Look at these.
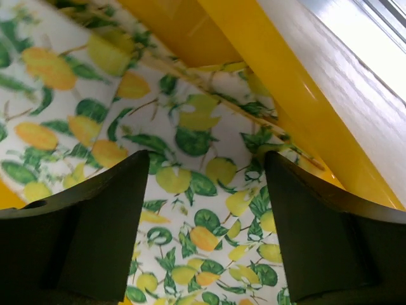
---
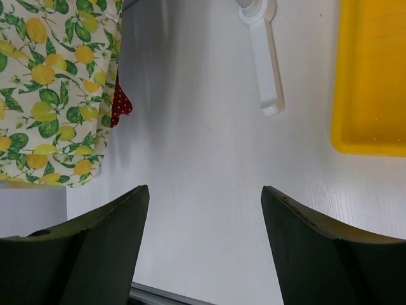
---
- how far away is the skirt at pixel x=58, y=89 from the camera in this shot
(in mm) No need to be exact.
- ~322 mm
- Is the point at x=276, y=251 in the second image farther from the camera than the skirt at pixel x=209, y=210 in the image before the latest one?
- no
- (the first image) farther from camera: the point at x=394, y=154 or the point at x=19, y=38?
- the point at x=394, y=154
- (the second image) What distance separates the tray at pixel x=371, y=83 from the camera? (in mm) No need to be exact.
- ~334 mm
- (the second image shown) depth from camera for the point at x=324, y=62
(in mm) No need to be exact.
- ~380 mm
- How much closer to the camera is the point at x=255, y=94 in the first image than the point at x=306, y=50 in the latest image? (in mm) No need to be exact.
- 253 mm
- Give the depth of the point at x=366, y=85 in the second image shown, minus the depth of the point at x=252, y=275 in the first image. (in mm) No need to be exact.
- 133 mm
